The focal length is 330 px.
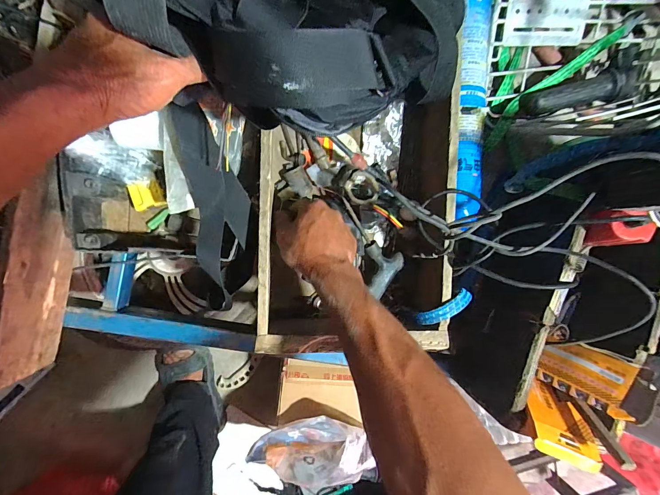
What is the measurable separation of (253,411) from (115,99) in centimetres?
87.0

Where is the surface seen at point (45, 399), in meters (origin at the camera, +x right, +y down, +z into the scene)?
(-0.709, 0.380, 0.817)

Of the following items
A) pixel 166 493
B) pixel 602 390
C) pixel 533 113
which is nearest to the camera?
pixel 602 390

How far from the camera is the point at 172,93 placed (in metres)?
0.26

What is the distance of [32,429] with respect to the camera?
0.81 meters

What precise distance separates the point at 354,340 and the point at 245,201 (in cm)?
20.8

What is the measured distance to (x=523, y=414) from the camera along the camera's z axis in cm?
37.7

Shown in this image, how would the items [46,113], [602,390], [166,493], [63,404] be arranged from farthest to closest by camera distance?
[63,404]
[166,493]
[602,390]
[46,113]

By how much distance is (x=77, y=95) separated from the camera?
21.8 centimetres

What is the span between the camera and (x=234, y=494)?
819mm

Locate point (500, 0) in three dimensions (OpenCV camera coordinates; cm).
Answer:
(23.4, -34.1, 45.2)

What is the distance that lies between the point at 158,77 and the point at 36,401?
976 millimetres

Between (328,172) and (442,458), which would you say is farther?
(328,172)

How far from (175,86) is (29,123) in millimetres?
97

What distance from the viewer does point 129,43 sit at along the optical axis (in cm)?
23.3

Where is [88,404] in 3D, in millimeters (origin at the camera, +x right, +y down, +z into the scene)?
(-617, 400, 836)

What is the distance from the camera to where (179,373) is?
0.79 m

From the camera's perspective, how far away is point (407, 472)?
22.7 centimetres

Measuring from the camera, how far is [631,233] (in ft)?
1.13

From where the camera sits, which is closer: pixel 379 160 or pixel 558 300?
pixel 558 300

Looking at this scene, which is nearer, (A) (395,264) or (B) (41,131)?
(B) (41,131)

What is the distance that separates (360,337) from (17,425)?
1019 millimetres

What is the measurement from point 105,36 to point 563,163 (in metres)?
0.44
